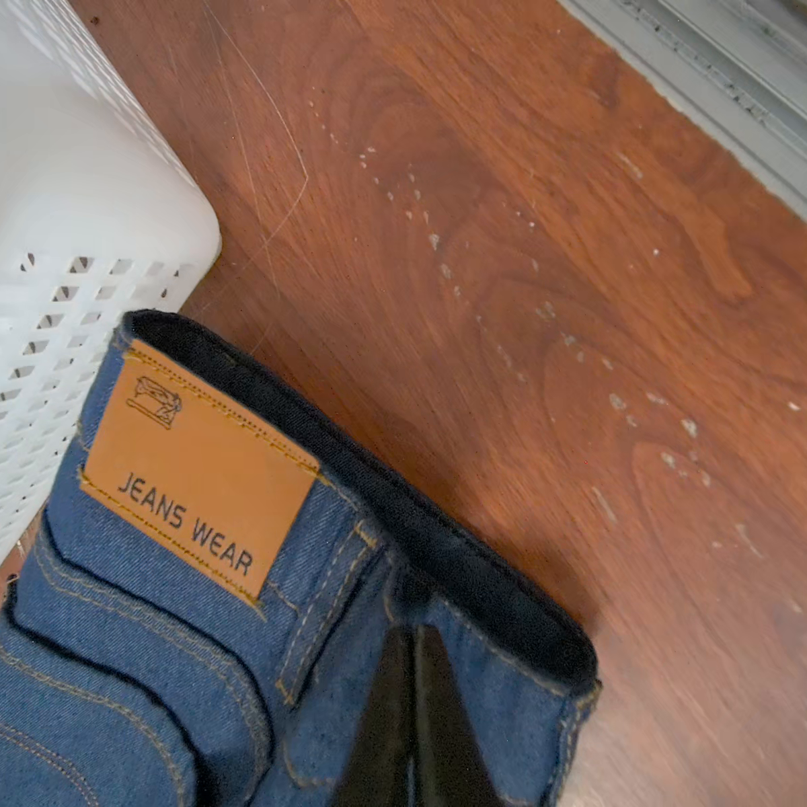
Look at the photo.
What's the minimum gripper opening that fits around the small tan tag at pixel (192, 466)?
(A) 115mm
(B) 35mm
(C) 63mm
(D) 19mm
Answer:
(C)
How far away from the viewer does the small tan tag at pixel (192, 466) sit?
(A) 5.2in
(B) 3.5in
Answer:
(A)
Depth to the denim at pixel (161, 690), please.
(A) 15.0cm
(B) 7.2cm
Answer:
(A)
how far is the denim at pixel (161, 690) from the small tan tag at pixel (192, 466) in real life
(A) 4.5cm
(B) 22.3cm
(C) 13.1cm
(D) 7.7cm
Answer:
(D)
